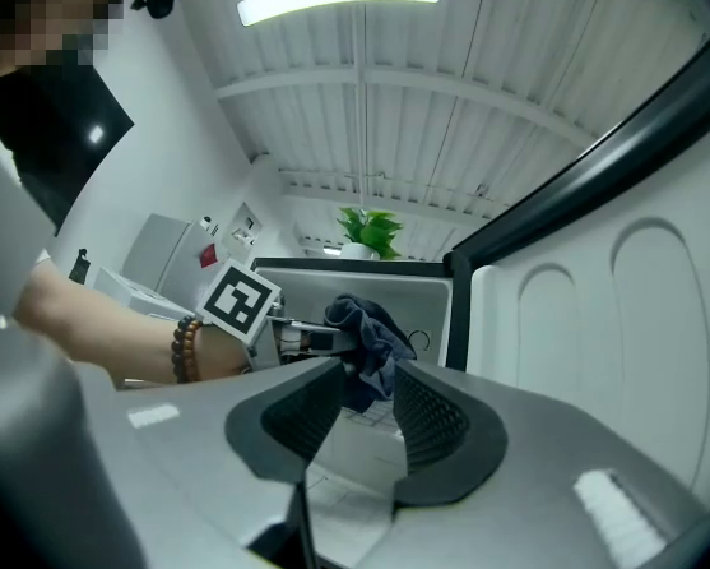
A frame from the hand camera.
From this vantage point, how far off is the spot at (481,139)? (Unit: metres)
Answer: Somewhere near 1.26 m.
Relative to the spot at (366,235), how far back does the spot at (460,130) sit? (Unit: metres)
Answer: Roughly 0.86 m farther from the camera.
In the actual world, the spot at (365,144) is how far from the spot at (450,167)? (Unit: metres)
Answer: Best guess: 0.94 m.
camera to the spot at (450,167) distance pls
(Unit: metres)
Answer: The spot at (450,167) sits about 1.68 m away.
Report the depth value at the spot at (249,124). (Unit: metres)
Answer: Estimated at 1.67 m.
